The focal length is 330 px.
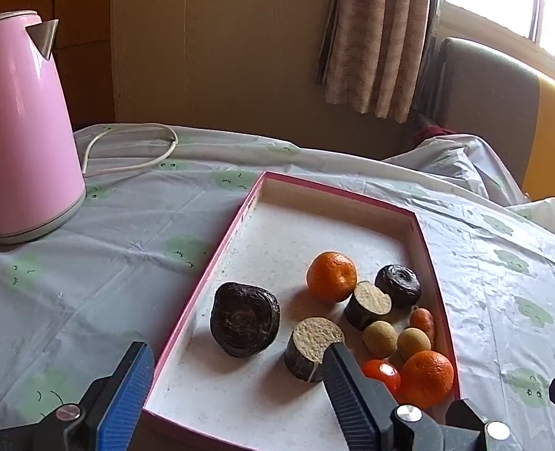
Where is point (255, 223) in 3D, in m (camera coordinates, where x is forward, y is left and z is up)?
(0.340, 0.023, 0.002)

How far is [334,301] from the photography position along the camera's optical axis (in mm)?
251

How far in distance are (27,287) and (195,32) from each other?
4.526 ft

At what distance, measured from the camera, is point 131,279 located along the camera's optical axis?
0.254 meters

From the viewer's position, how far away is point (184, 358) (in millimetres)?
196

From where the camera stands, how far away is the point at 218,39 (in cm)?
124.7

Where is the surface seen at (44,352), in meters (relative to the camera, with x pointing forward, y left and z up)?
(0.178, 0.163, -0.087)

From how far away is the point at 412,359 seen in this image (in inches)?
7.63

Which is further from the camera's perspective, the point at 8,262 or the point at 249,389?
the point at 8,262

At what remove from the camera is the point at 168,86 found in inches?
55.63

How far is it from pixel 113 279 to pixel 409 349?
240mm

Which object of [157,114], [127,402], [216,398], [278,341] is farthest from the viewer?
[157,114]

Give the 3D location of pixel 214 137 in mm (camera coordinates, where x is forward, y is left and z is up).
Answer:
(524, 100, 146)

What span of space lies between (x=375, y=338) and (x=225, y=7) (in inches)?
55.30

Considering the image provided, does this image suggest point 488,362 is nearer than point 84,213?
Yes

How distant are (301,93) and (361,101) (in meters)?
0.321

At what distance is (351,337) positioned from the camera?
23.6 cm

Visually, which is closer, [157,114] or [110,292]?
[110,292]

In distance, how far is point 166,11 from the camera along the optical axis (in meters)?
1.218

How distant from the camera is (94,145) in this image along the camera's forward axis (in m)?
0.478

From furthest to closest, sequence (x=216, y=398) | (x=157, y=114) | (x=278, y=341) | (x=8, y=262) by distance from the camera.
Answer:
(x=157, y=114) > (x=8, y=262) > (x=278, y=341) > (x=216, y=398)

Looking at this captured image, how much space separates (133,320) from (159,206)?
0.162 m

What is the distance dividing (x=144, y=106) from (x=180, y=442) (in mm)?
1644
